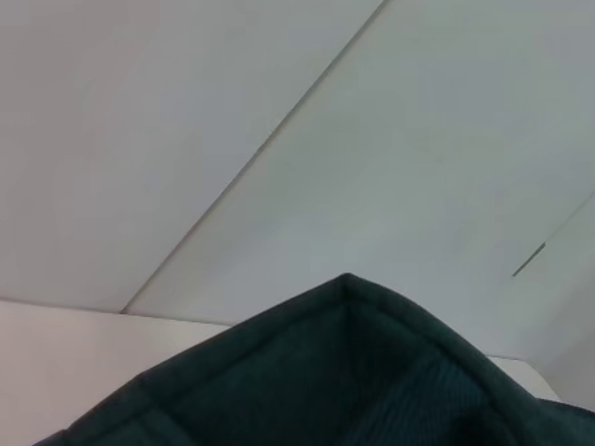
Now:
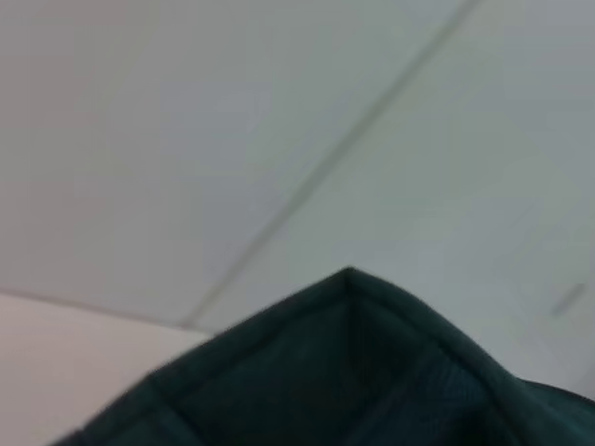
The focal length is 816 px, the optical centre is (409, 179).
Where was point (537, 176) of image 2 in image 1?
[488, 129]
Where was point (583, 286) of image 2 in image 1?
[540, 238]
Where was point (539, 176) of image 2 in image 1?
[489, 129]
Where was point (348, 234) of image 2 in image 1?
[290, 199]
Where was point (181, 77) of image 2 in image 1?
[86, 41]
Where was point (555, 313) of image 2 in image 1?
[513, 266]
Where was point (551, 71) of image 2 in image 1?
[496, 19]
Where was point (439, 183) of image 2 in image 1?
[384, 142]
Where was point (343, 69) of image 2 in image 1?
[269, 25]
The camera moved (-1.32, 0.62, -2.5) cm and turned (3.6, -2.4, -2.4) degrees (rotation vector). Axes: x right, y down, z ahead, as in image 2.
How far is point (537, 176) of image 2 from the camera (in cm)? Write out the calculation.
Match in image 1: (488, 129)
Lens distortion: small
With the camera's turn undone = (488, 129) rotated by (-3.6, 2.4, 2.4) degrees = (523, 184)
Disparity in x = 523 − 537 = -14 px
Pixels from centre = 523 − 409 = 114 px
Depth = (focal length × move right − pixels from centre × move ahead) ÷ disparity = (816 × (-1.32) − 114 × (-2.5)) ÷ (-14) = (-1077.12 − (-285)) ÷ (-14) = -792.12 ÷ (-14) = 56.6 cm
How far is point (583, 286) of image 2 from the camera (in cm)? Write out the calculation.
Match in image 1: (540, 238)
Lens distortion: small
With the camera's turn undone = (540, 238) rotated by (-3.6, 2.4, 2.4) degrees = (573, 297)
Disparity in y = 297 − 286 = 11 px
Pixels from centre = 297 − 179 = 118 px
Depth = (focal length × move down − pixels from centre × move ahead) ÷ disparity = (816 × 0.62 − 118 × (-2.5)) ÷ 11 = (505.92 − (-295)) ÷ 11 = 800.92 ÷ 11 = 72.8 cm
